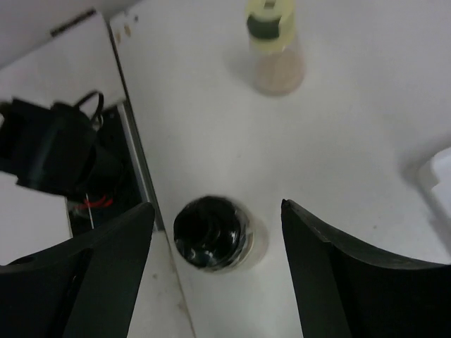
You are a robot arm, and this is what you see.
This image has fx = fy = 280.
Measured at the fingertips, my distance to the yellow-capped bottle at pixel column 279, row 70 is 21.7 cm.
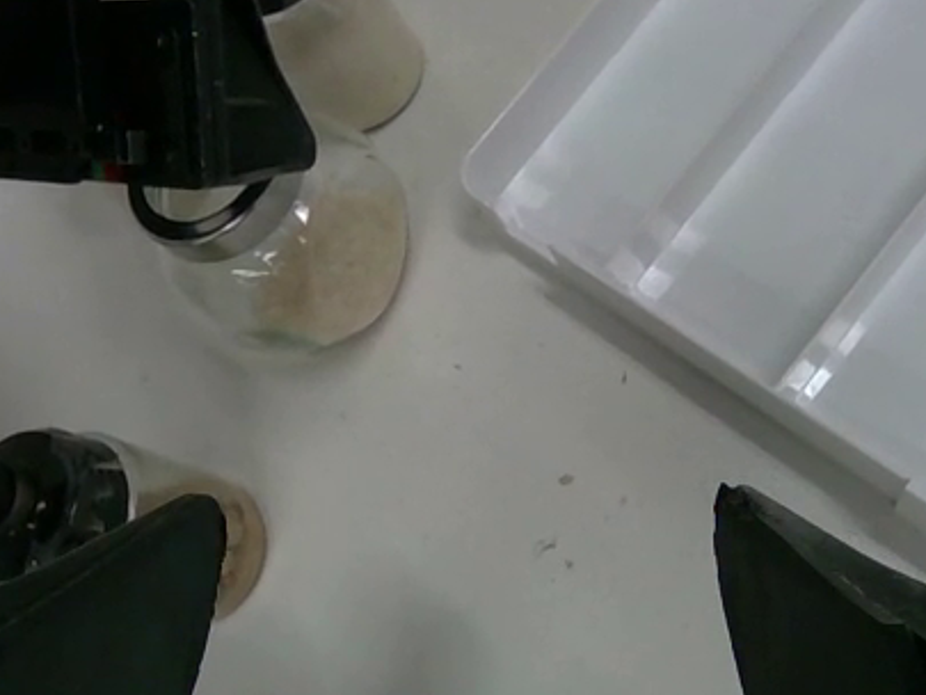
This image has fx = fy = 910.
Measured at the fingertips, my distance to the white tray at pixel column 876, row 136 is 28.7 cm.
